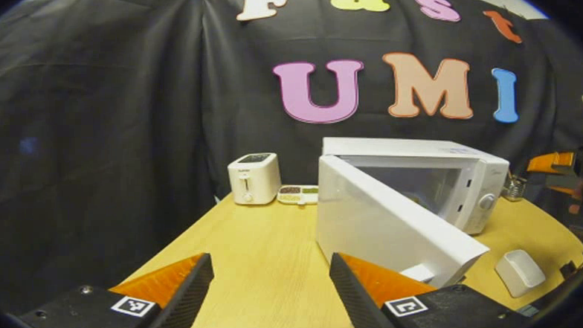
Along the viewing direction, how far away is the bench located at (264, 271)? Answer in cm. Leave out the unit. 42.4
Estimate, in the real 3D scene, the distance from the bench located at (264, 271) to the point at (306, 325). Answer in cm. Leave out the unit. 17.1
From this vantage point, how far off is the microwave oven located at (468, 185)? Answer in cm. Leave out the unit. 41.2
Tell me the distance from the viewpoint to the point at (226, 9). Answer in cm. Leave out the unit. 73.5
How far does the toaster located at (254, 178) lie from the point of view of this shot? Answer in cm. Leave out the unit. 71.0
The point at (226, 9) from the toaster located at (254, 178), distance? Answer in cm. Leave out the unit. 77.2
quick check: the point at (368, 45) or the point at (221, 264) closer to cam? point at (221, 264)
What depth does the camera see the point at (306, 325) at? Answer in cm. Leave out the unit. 27.6
